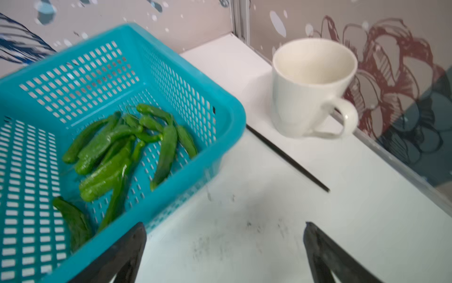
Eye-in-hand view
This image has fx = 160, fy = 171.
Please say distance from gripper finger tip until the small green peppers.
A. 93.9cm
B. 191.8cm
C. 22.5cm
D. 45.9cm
C
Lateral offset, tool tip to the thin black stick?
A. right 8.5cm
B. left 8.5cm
A
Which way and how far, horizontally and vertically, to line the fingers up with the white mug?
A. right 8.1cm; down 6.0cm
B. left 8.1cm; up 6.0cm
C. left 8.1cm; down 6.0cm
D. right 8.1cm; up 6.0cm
D
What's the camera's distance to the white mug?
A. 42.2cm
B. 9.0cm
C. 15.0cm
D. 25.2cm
C
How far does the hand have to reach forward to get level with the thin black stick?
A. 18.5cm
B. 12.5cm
B
